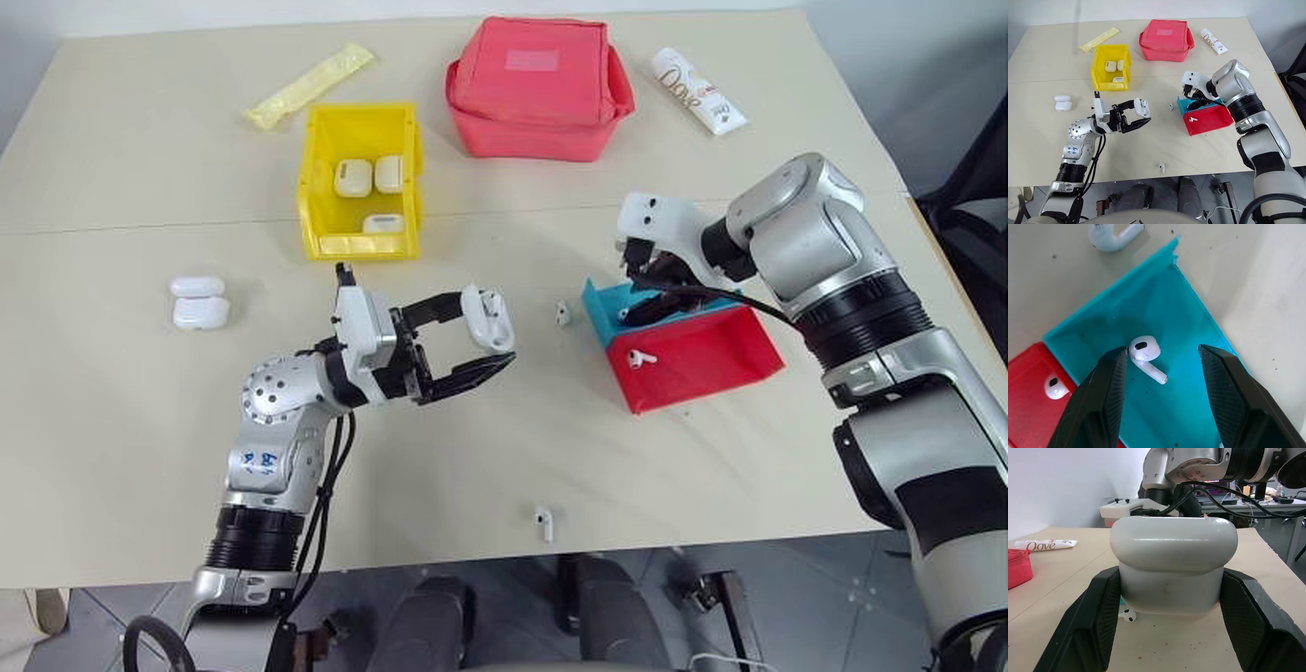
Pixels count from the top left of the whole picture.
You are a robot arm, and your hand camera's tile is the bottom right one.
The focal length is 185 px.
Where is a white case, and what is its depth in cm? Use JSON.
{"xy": [1173, 567], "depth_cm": 7.8}
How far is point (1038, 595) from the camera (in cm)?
38.6
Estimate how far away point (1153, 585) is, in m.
0.085
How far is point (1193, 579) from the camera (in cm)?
8.2
